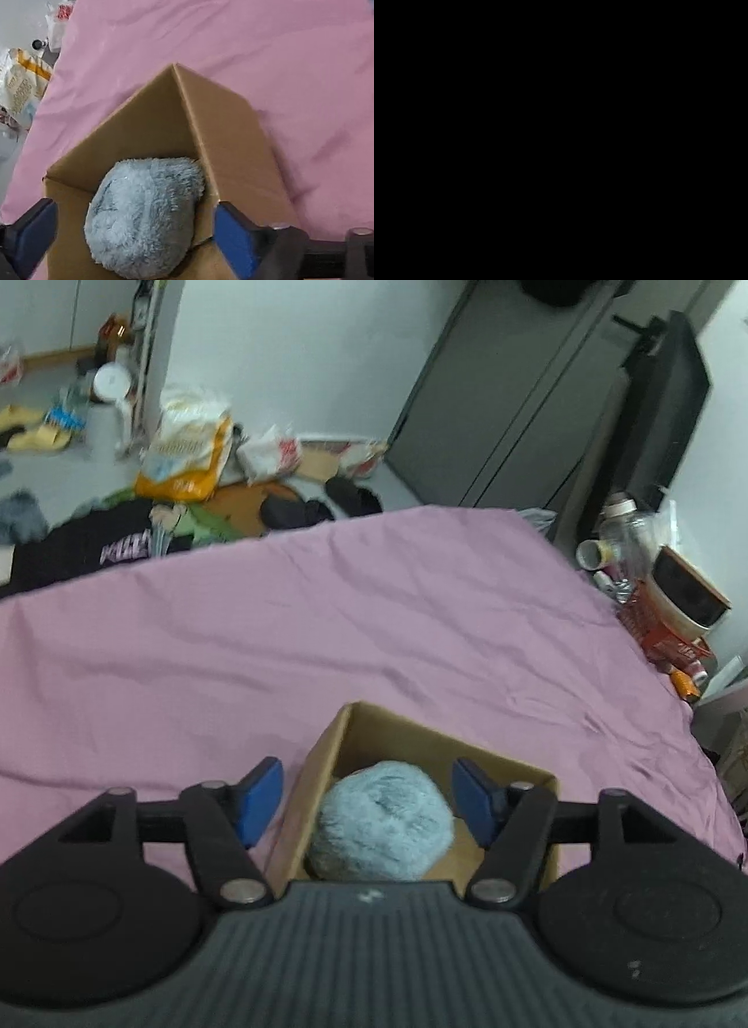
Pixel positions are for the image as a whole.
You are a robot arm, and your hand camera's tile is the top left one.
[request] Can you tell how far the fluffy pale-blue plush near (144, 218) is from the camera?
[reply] 245 mm.
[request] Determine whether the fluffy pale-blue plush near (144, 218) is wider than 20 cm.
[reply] No.
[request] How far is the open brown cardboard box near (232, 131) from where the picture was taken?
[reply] 222 mm.
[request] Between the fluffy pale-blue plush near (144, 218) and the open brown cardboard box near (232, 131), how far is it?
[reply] 81 mm.
